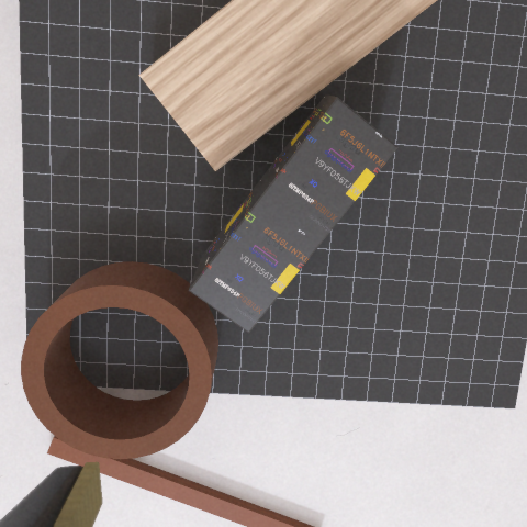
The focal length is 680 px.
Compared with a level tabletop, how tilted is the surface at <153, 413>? 90°
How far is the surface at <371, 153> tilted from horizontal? 0°
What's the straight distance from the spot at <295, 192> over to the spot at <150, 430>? 15.9 centimeters
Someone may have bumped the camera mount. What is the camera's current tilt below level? 75°
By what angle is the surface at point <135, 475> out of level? 0°
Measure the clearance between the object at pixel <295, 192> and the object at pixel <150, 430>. 1.8 centimeters
